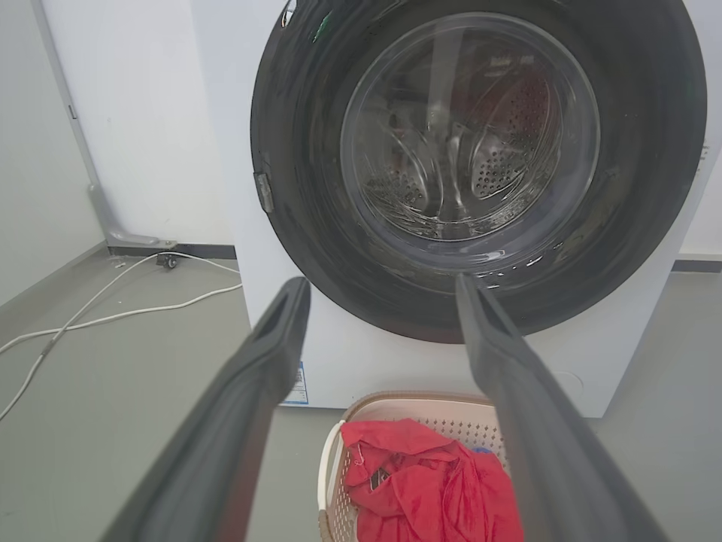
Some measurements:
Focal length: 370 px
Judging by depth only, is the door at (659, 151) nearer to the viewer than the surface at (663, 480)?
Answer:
yes
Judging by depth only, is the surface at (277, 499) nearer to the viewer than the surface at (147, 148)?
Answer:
yes
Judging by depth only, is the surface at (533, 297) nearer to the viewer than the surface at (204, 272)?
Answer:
yes
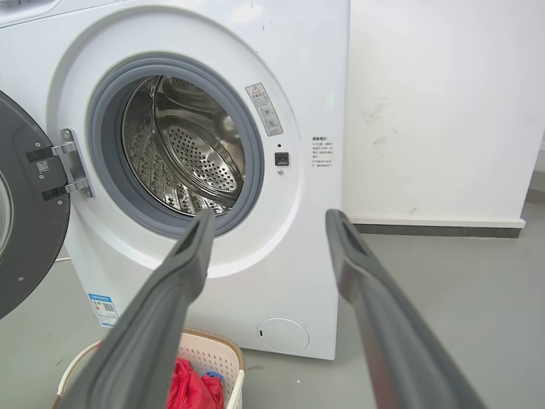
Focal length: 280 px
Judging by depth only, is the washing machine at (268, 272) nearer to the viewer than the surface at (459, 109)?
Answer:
yes
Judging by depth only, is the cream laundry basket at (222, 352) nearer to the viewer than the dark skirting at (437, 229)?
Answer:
yes
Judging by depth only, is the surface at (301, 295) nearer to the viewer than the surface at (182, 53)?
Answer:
no
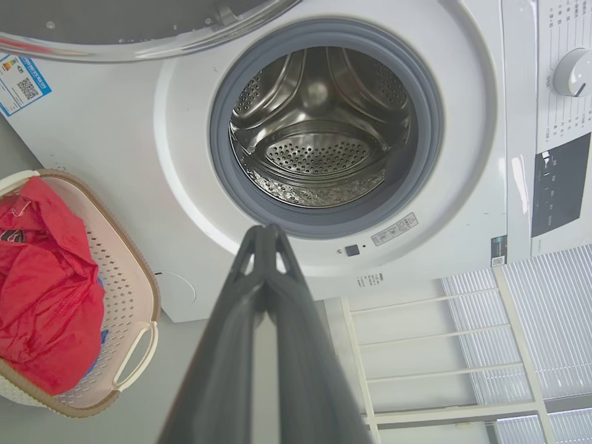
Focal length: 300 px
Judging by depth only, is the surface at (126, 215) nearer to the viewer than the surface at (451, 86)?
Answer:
no
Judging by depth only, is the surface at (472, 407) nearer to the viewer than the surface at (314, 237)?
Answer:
no
